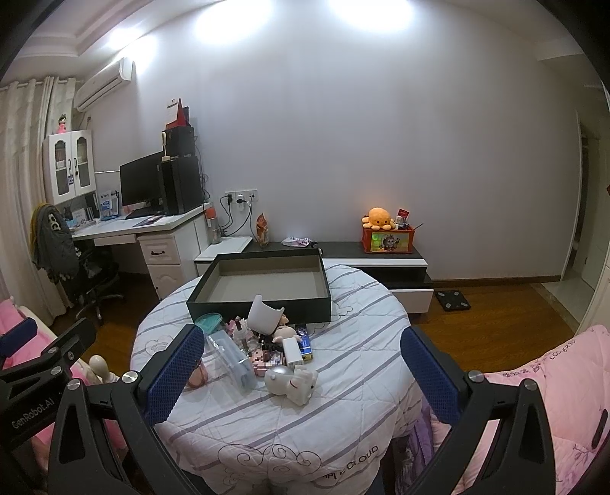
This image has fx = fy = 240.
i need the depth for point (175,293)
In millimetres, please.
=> 541 mm
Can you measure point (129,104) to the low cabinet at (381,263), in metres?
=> 2.467 m
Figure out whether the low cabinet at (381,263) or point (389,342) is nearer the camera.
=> point (389,342)
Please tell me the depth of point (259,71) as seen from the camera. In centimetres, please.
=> 122.2 cm
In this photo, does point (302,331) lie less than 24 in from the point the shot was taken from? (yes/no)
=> yes
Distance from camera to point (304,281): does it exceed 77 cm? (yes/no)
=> no
